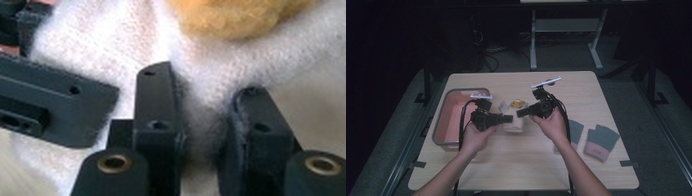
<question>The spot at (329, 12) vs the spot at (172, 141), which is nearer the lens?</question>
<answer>The spot at (172, 141).</answer>
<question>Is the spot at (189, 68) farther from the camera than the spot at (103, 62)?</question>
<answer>No.</answer>
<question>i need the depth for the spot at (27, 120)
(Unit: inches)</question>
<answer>4.8in.</answer>
